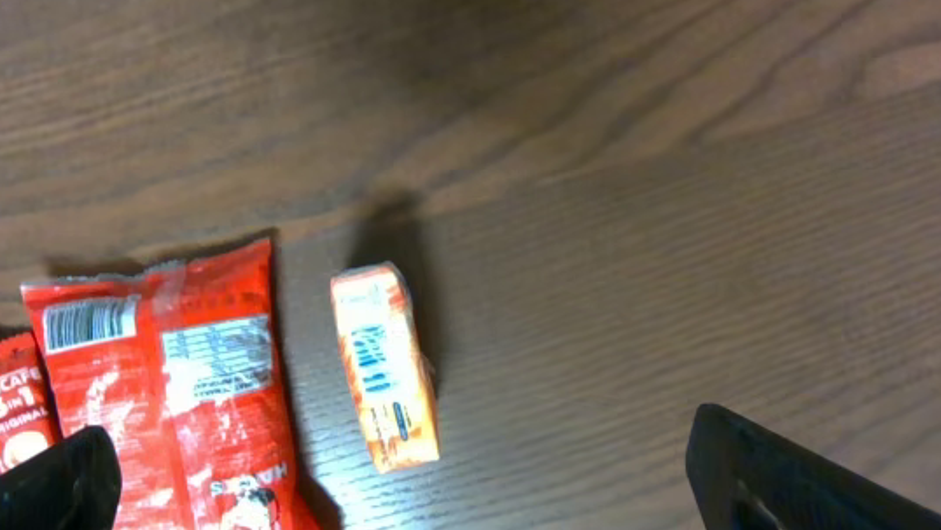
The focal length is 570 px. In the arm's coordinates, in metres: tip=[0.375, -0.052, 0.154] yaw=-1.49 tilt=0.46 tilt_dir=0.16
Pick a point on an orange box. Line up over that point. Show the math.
Orange box: at (380, 350)
Spot straight below the gripper: (400, 363)
Error right in the picture ≈ -0.007 m
Error up in the picture ≈ 0.005 m
Picture right, in the arm's axes = (cos(yaw), sin(yaw)) = (cos(-1.49), sin(-1.49)) = (0.081, -0.997)
Picture up, in the arm's axes = (-sin(yaw), cos(yaw)) = (0.997, 0.081)
Move = error right · picture right + error up · picture up = -0.007 · (0.081, -0.997) + 0.005 · (0.997, 0.081) = (0.004, 0.007) m
New position = tip + move = (0.375, -0.052) + (0.004, 0.007) = (0.379, -0.045) m
Distance to move = √(0.004² + 0.007²) = 0.008 m
Lined up to begin with (within 0.02 m)? 0.008 < 0.02, so yes
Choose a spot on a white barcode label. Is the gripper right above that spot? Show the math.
White barcode label: at (84, 322)
Spot straight below the gripper: (400, 363)
Error right in the picture ≈ -0.131 m
Error up in the picture ≈ 0.012 m
Picture right, in the arm's axes = (cos(yaw), sin(yaw)) = (cos(-1.49), sin(-1.49)) = (0.081, -0.997)
Picture up, in the arm's axes = (-sin(yaw), cos(yaw)) = (0.997, 0.081)
Move = error right · picture right + error up · picture up = -0.131 · (0.081, -0.997) + 0.012 · (0.997, 0.081) = (0.001, 0.132) m
New position = tip + move = (0.375, -0.052) + (0.001, 0.132) = (0.376, 0.080) m
Distance to move = √(0.001² + 0.132²) = 0.132 m
Lined up (within 0.02 m)? 0.132 ≥ 0.02, so no
